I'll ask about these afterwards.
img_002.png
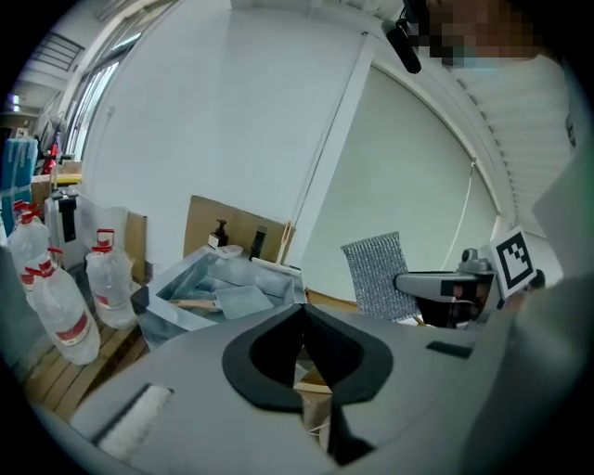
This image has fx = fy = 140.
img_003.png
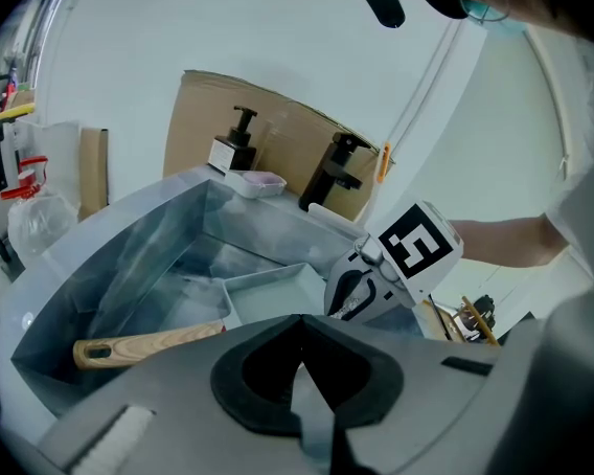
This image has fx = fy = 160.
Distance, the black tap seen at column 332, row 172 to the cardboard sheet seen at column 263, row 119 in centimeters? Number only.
24.9
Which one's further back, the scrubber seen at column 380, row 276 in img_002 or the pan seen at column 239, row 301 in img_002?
pan
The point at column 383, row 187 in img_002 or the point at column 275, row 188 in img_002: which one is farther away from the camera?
point at column 383, row 187 in img_002
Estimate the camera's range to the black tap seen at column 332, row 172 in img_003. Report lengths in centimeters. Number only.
22.2
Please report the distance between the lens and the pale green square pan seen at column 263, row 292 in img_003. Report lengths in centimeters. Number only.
28.1
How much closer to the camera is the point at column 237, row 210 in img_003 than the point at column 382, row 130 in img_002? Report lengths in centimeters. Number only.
45.9
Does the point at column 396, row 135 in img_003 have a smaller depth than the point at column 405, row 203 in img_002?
Yes
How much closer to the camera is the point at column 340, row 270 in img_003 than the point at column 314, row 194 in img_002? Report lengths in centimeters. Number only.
51.3
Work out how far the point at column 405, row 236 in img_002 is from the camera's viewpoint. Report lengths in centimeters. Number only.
93.3
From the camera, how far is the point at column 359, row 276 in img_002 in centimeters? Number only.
19.0
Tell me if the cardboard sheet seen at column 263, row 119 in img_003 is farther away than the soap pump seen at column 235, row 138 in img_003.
Yes
